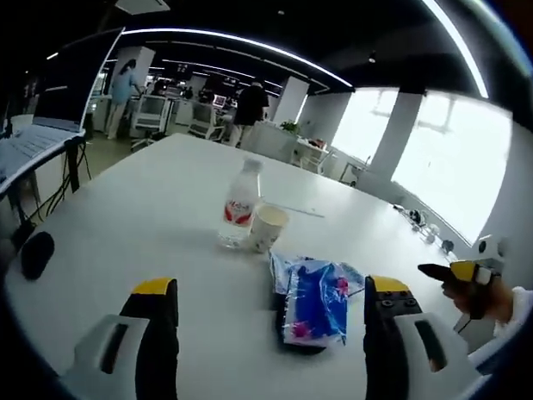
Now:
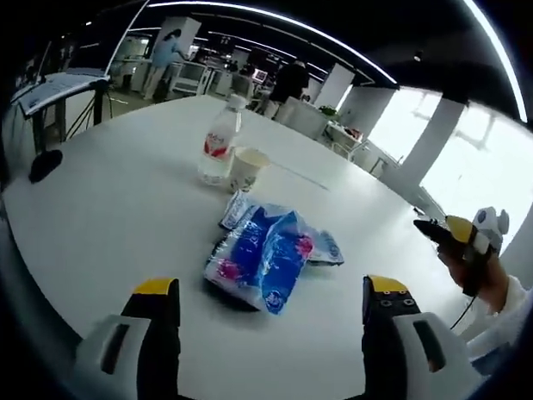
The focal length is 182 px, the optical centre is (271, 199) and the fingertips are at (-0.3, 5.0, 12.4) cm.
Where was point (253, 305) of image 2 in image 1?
[327, 347]
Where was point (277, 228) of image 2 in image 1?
[324, 281]
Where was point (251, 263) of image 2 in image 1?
[314, 316]
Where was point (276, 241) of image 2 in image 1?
[325, 291]
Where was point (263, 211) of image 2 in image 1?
[304, 269]
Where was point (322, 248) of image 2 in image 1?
[349, 280]
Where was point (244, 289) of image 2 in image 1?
[320, 338]
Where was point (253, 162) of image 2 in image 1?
[275, 222]
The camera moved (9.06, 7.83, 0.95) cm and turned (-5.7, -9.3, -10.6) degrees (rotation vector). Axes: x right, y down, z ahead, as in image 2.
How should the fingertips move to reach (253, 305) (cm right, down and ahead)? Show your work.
Match in image 1: (327, 347)
Lens distortion: too large to triangulate
Depth by eye ≈ 17.2 cm
Right of the camera ≈ -1.9 cm
Down from the camera ≈ 11.3 cm
Offset = (right, down, depth) - fingertips = (-1.9, 11.3, 17.2) - (-0.3, 5.0, 12.4) = (-1.6, 6.3, 4.8) cm
Between the fingers? no
